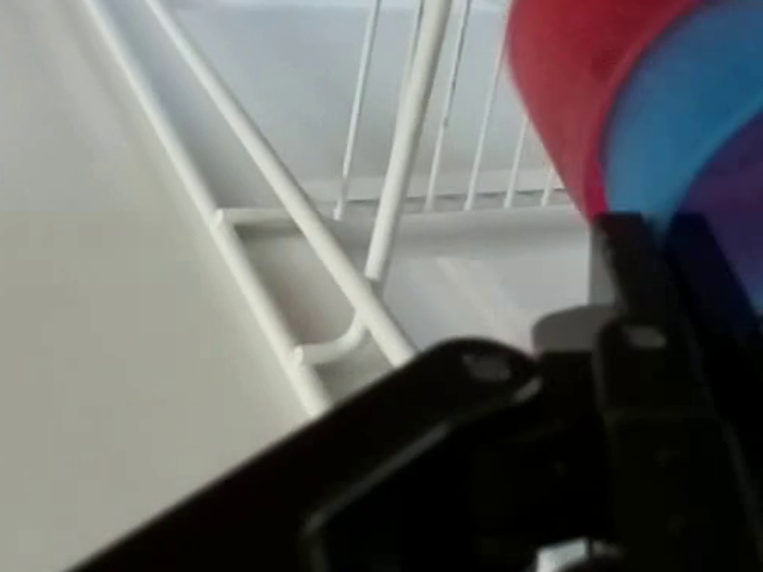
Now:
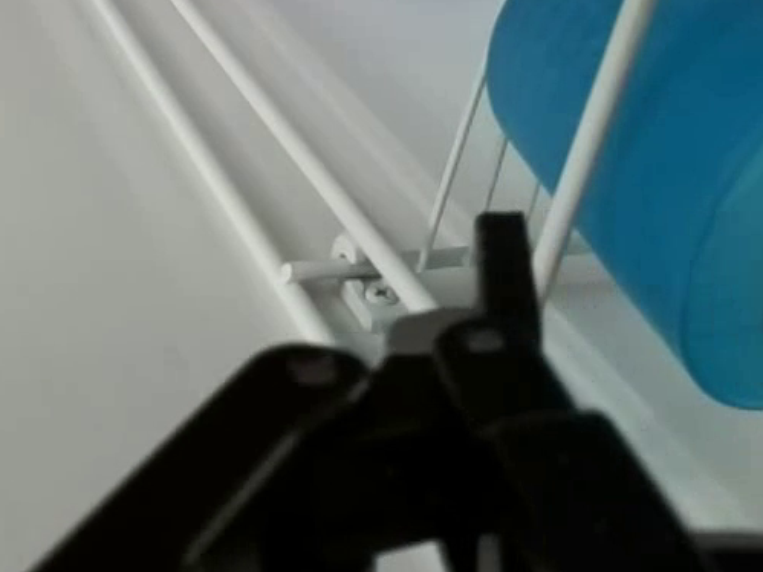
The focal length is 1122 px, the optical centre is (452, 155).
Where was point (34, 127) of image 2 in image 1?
out of view
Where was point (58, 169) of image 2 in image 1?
out of view
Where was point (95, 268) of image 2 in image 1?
out of view
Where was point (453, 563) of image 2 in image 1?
on the gripper
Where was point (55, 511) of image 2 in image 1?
out of view
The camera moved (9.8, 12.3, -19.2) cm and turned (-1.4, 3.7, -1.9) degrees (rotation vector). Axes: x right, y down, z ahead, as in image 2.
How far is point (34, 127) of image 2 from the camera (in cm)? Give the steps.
Same point in image 1: out of view, so can't triangulate
Depth by eye ≈ 28.6 cm
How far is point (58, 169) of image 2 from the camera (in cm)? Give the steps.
Same point in image 1: out of view, so can't triangulate
Depth by eye ≈ 26.9 cm
